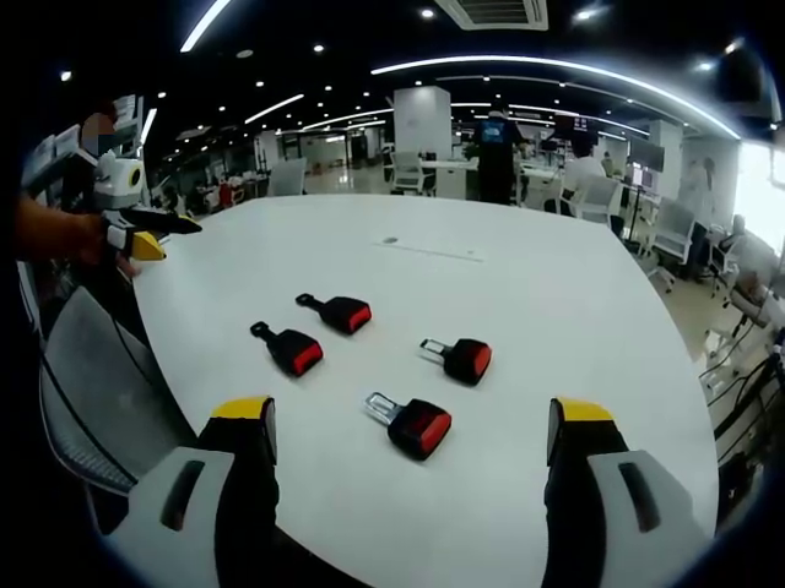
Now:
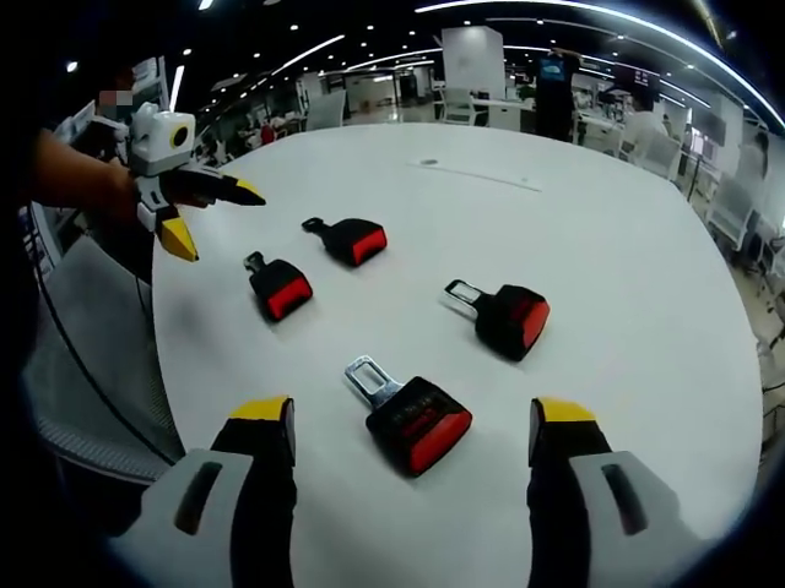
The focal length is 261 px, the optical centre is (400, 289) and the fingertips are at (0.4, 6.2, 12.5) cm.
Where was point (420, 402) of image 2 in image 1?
[418, 410]
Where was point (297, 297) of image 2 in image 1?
[313, 358]
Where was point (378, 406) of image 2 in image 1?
[390, 420]
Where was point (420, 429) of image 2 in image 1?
[422, 424]
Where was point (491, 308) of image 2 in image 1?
[451, 355]
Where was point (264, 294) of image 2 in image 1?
[288, 357]
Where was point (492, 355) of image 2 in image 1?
[457, 384]
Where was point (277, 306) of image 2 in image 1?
[300, 365]
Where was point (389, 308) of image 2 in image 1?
[382, 361]
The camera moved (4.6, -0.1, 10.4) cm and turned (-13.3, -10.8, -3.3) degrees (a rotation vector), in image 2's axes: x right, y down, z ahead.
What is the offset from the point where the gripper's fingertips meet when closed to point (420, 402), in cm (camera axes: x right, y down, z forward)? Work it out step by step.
In image 1: (418, 410)
Lens distortion: too large to triangulate
Depth ≈ 13.9 cm
Right of the camera ≈ 1.1 cm
Down from the camera ≈ 6.5 cm
Offset = (right, down, depth) − fingertips = (1.1, 6.5, 13.9) − (0.4, 6.2, 12.5) = (0.7, 0.3, 1.4) cm
Between the fingers? maybe
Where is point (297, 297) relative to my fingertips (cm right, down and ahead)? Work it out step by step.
In image 1: (313, 358)
Lens distortion: small
With the camera's turn undone = (313, 358) rotated by (13.3, 10.8, 3.3) degrees = (365, 291)
Disparity in x = 365 − 297 = 68 px
Pixels from centre = 365 − 400 = -35 px
Depth = (focal length × move right − pixels from centre × move ahead) ÷ disparity = (261 × 4.6 − (-35) × 10.4) ÷ 68 = (1200.6 − (-364)) ÷ 68 = 1564.6 ÷ 68 = 23.0 cm
Right of the camera ≈ -9.6 cm
Down from the camera ≈ 0.7 cm
Offset = (right, down, depth) − fingertips = (-9.6, 0.7, 23.0) − (0.4, 6.2, 12.5) = (-10.0, -5.5, 10.5) cm
Between the fingers? no
